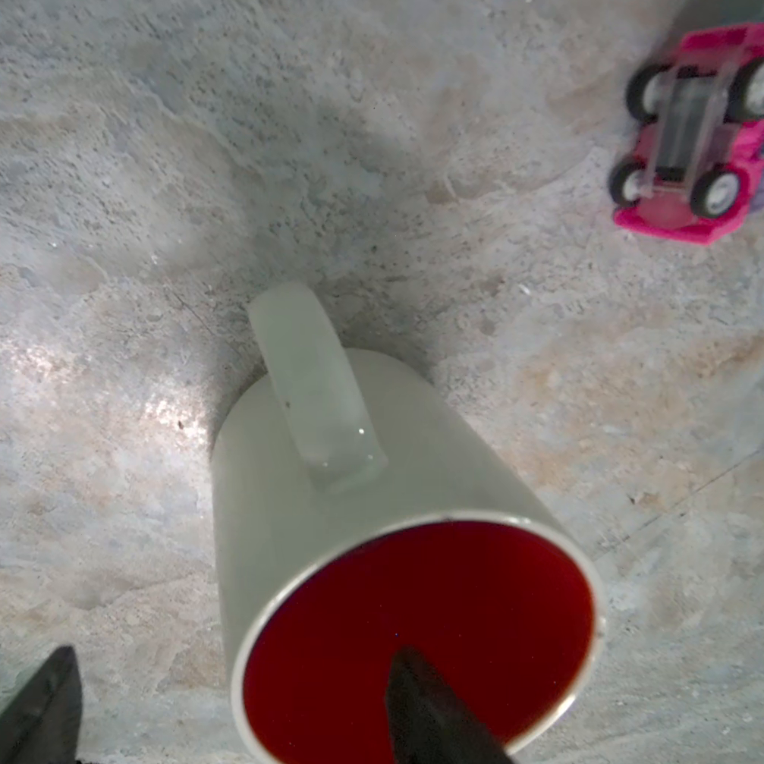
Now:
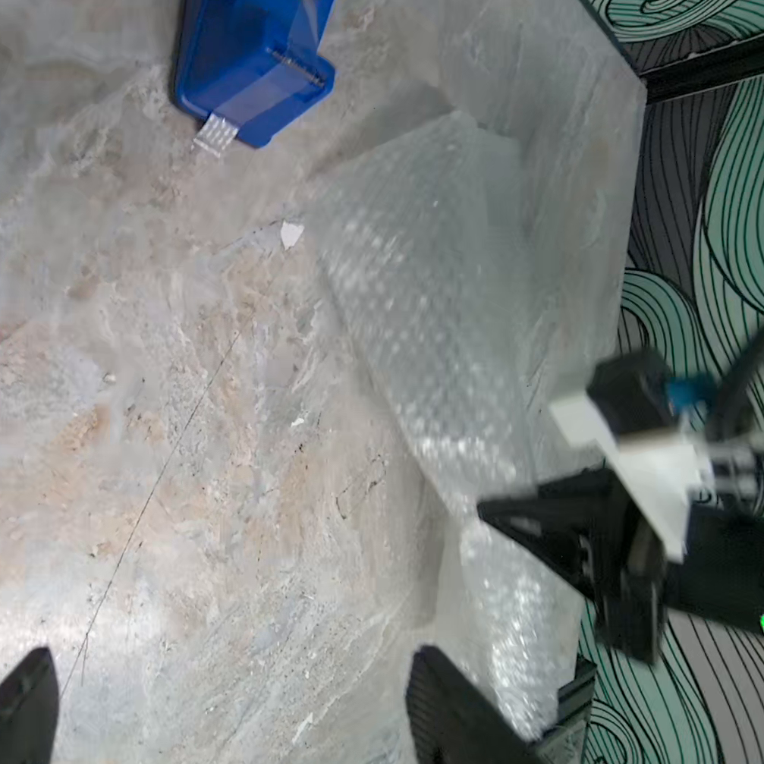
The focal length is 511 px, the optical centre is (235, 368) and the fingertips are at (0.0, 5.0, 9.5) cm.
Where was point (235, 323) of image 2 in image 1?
out of view
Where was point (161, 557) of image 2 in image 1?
[691, 538]
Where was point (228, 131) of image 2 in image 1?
out of view
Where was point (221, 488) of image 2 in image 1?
out of view
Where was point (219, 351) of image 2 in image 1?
out of view
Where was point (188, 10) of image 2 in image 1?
out of view
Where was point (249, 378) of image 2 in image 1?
out of view
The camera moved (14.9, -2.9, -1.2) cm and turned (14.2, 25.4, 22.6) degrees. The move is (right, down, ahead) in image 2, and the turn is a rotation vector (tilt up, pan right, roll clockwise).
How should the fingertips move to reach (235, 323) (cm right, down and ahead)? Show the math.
Match in image 1: out of view, so can't triangulate
Depth by eye ≈ 29.5 cm
Right of the camera ≈ 0.0 cm
Down from the camera ≈ -2.4 cm
From the fingertips = (right, down, depth) − fingertips = (0.0, -2.4, 29.5) − (0.0, 5.0, 9.5) = (0.0, -7.4, 20.0) cm
Would closing now pinch that exact spot? no
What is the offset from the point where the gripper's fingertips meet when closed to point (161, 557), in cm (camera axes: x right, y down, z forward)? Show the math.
Match in image 1: (691, 538)
Lens distortion: small
Without the rotation = (691, 538) rotated by (-14.2, -25.4, -22.6) degrees = (447, 505)
Parallax in x = 447 − 161 = 286 px
Pixels from centre = 447 − 235 = 212 px
Depth = (focal length × move right − pixels from centre × move ahead) ÷ parallax = (511 × 14.9 − 212 × (-1.2)) ÷ 286 = (7613.9 − (-254.4)) ÷ 286 = 7868.3 ÷ 286 = 27.5 cm
Right of the camera ≈ -4.0 cm
Down from the camera ≈ 9.5 cm
From the fingertips = (right, down, depth) − fingertips = (-4.0, 9.5, 27.5) − (0.0, 5.0, 9.5) = (-4.0, 4.5, 18.0) cm
Would closing now pinch that exact spot? no
